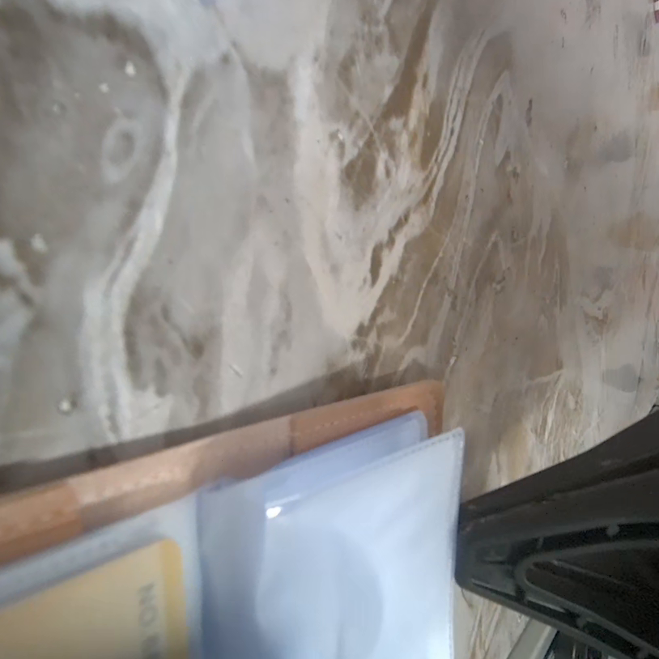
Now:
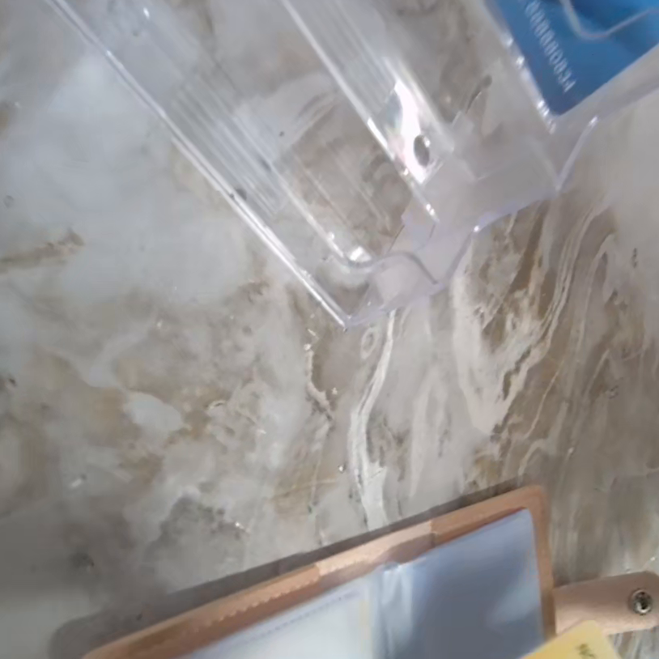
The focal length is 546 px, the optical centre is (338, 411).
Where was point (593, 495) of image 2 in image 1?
[474, 417]
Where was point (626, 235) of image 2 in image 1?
[522, 77]
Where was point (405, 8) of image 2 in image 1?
out of view
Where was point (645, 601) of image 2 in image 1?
hidden
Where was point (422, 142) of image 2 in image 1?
out of view
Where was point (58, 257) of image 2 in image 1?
out of view
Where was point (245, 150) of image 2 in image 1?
out of view
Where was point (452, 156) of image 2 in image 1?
out of view
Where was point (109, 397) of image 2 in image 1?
out of view
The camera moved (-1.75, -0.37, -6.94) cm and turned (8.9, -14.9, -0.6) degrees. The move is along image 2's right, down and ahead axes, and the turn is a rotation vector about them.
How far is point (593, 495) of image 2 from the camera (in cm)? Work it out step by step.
Match in image 1: (474, 417)
Lens distortion: small
Without the rotation = (474, 417) rotated by (-8.9, 14.9, 0.6) degrees = (642, 511)
Disparity in x = 642 − 593 = 49 px
Pixels from centre = 642 − 338 = 304 px
Depth = (focal length × move right − pixels from centre × move ahead) ÷ disparity = (546 × (-1.75) − 304 × (-6.94)) ÷ 49 = (-955.5 − (-2109.76)) ÷ 49 = 1154.26 ÷ 49 = 23.6 cm
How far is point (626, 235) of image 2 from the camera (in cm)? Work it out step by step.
Match in image 1: (522, 77)
Lens distortion: small, but non-square pixels can throw off triangulation
Depth by eye ≈ 25.6 cm
